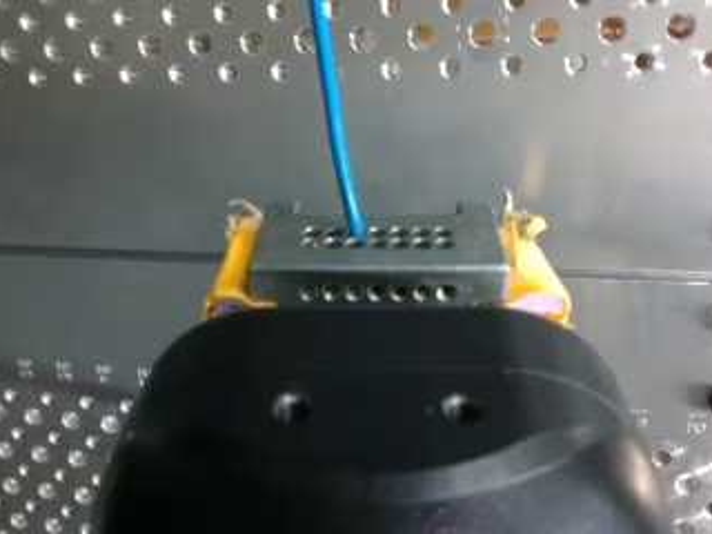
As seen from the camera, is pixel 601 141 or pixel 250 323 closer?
pixel 250 323

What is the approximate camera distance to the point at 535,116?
223 millimetres

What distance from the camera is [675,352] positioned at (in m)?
0.234

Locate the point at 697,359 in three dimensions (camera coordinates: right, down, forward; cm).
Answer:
(11.9, 3.2, 23.3)

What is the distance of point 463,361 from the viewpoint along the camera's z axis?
0.259 ft

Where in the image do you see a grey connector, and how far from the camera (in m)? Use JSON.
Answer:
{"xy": [383, 252], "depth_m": 0.115}

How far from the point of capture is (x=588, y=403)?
0.245 feet

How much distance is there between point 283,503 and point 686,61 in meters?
0.201

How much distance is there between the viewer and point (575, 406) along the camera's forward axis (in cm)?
7.4

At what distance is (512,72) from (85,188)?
0.560 ft

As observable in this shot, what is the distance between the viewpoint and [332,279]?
0.112m

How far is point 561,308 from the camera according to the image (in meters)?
0.117

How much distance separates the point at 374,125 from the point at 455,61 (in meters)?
0.035

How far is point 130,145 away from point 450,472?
0.228 meters

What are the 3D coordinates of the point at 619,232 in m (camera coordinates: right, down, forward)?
(0.089, -0.012, 0.227)

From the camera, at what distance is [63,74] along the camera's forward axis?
25.7cm

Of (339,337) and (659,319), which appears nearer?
(339,337)

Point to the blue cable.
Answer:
[334, 123]

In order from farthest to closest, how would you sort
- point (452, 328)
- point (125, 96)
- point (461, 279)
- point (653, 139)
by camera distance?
point (125, 96) → point (653, 139) → point (461, 279) → point (452, 328)
